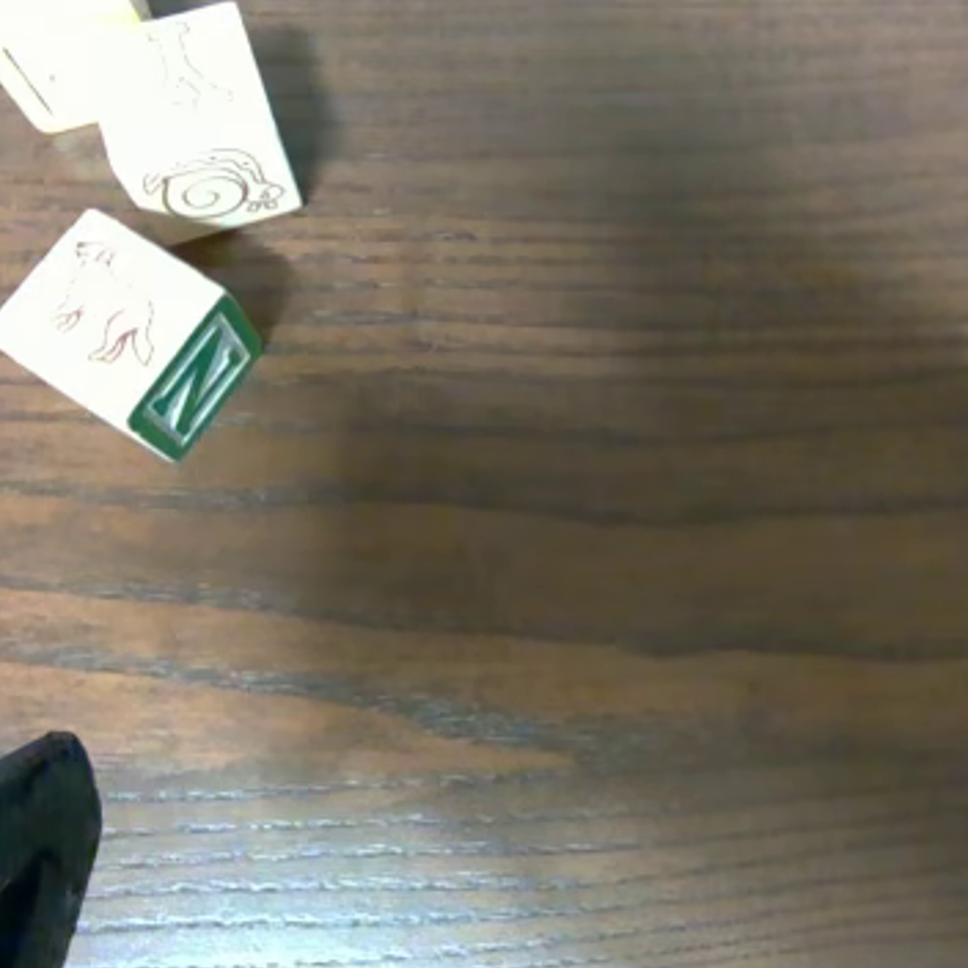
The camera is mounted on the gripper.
[request] How far is the fingertip position from the pale block at <188, 127> (m)?
[reply] approx 0.135 m
[request] to point at the green block at <202, 378> how must the gripper move in left right and up down
Give it in m.
[reply] Just 0.060 m left and 0.020 m up.
[request] Estimate the distance between the camera and the green block at <202, 378>. Give it in m.
[reply] It's 0.167 m away.
